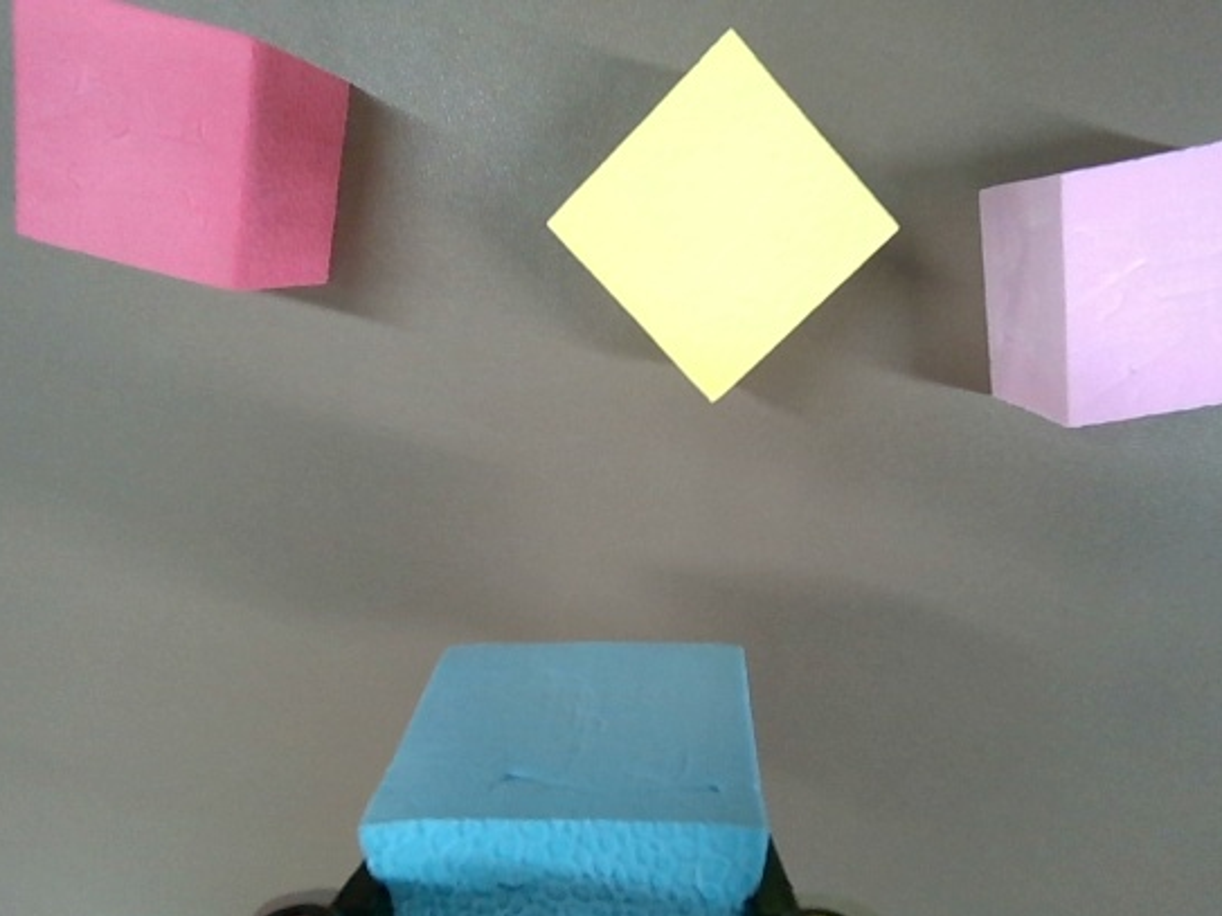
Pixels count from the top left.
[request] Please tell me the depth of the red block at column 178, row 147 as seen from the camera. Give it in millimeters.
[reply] 214
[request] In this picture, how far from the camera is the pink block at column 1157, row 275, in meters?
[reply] 0.209
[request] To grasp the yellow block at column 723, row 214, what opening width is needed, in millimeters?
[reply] 60
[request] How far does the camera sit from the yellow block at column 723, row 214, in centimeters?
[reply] 20.7
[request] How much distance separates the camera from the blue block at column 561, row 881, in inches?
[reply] 4.9
